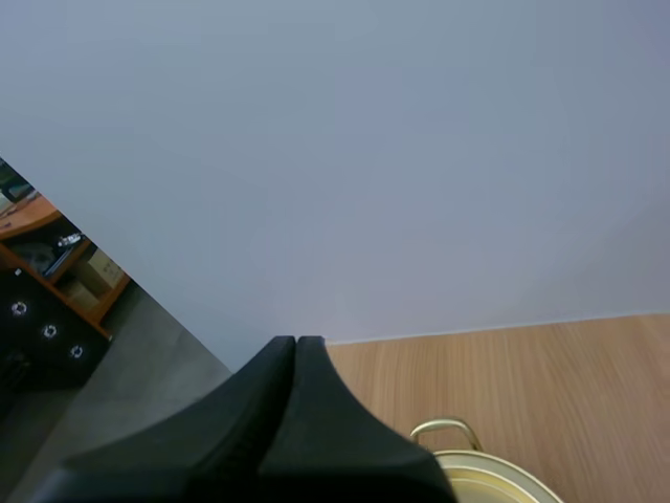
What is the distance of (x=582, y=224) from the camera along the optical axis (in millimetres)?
346

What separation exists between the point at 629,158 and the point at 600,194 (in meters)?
0.034

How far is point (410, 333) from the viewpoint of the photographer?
0.493 metres

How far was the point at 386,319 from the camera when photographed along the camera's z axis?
0.478m

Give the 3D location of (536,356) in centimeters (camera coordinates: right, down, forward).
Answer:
(19.9, 10.9, 41.5)

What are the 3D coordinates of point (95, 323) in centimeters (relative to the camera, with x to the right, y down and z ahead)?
(-125.5, 37.0, 205.3)

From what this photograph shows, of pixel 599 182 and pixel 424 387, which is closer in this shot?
pixel 599 182

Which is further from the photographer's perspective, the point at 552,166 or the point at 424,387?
the point at 424,387

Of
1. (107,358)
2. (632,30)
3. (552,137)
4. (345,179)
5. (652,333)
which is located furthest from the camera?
(107,358)

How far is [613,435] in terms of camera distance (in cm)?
33.9

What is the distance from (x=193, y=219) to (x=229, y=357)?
28.0 cm

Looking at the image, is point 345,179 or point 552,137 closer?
point 552,137

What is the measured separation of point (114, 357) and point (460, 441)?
205.6 centimetres

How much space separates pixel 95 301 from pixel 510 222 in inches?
90.88

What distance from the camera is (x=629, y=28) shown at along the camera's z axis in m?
0.242

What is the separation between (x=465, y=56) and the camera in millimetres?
265

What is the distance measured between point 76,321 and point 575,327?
7.051 ft

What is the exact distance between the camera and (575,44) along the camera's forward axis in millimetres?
251

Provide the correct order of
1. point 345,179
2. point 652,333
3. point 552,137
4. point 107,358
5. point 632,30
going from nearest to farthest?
point 632,30
point 552,137
point 345,179
point 652,333
point 107,358

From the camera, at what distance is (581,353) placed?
0.399 m

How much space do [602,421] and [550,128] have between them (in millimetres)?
255

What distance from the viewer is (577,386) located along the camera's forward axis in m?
0.379

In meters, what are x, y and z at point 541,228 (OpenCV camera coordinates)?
(0.174, -0.019, 0.355)
